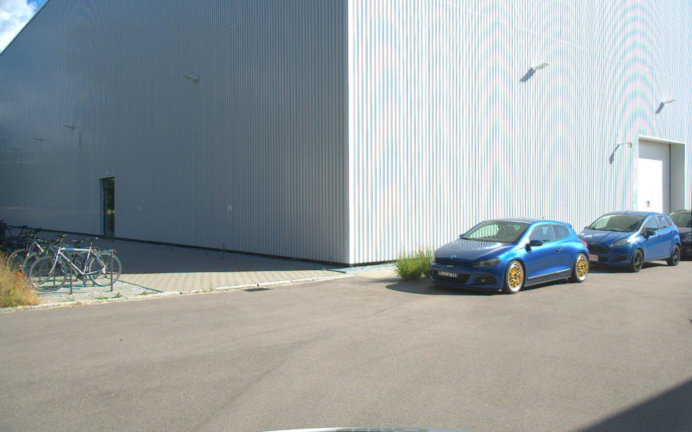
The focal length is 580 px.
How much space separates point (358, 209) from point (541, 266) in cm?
497

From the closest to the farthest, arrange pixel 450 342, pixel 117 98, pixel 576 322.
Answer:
1. pixel 450 342
2. pixel 576 322
3. pixel 117 98

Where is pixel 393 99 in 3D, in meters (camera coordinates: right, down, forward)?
(1.14, -2.91, 15.70)

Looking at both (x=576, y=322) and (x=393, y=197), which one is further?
(x=393, y=197)

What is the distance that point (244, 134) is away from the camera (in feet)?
61.6

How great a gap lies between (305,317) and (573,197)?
16092 mm

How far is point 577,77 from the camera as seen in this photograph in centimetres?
2185

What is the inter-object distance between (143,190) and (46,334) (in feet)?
62.2

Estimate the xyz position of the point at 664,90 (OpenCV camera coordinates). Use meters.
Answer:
(14.41, -5.36, 26.80)

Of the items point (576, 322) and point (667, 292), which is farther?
point (667, 292)

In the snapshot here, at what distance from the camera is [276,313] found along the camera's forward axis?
348 inches

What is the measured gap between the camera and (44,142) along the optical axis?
121 feet

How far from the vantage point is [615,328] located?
26.7 ft

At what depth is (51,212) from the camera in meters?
38.2

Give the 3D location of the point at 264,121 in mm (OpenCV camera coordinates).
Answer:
(-2672, -2655, 17787)

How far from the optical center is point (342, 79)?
14963mm

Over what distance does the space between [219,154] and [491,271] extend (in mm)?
12057

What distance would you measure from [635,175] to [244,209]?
16795 millimetres

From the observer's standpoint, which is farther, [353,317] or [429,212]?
[429,212]

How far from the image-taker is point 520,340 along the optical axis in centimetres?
713

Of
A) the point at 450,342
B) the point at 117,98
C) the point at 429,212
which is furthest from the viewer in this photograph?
the point at 117,98

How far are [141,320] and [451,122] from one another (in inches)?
449

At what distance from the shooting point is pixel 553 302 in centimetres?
1022
